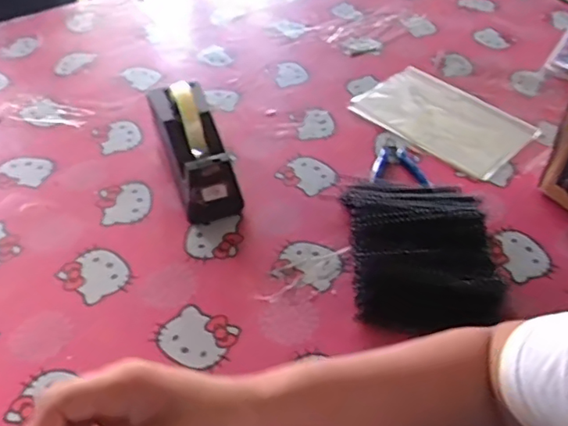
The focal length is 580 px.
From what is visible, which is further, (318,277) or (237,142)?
(237,142)

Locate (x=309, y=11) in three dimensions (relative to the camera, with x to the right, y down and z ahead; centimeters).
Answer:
(5.1, -41.4, 118.3)

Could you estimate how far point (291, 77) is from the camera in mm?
1009

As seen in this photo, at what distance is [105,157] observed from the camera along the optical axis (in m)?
0.86

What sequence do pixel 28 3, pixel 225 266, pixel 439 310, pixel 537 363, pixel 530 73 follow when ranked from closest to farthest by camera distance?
pixel 537 363, pixel 439 310, pixel 225 266, pixel 530 73, pixel 28 3

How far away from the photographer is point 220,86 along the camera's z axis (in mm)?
1001

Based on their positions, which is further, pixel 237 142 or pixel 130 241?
pixel 237 142

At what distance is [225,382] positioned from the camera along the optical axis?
322mm

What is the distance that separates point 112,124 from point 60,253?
0.27 m

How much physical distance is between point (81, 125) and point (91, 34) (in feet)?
0.97

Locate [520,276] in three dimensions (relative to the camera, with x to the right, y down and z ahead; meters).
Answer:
(0.294, 0.079, 0.712)

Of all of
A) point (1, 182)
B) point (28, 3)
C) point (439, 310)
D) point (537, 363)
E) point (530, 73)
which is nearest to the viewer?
point (537, 363)

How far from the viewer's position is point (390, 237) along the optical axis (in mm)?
667

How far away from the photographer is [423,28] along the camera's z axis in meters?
1.17

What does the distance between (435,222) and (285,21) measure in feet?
2.08

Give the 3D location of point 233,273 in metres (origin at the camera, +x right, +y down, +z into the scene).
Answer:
(-0.061, 0.074, 0.705)

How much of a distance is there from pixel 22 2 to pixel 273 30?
1.06 meters

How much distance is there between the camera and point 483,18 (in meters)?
1.18

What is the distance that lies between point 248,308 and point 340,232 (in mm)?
163

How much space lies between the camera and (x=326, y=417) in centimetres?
35.5

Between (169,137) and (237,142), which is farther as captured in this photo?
(237,142)

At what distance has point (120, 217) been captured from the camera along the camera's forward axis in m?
0.77

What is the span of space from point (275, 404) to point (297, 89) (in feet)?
2.34
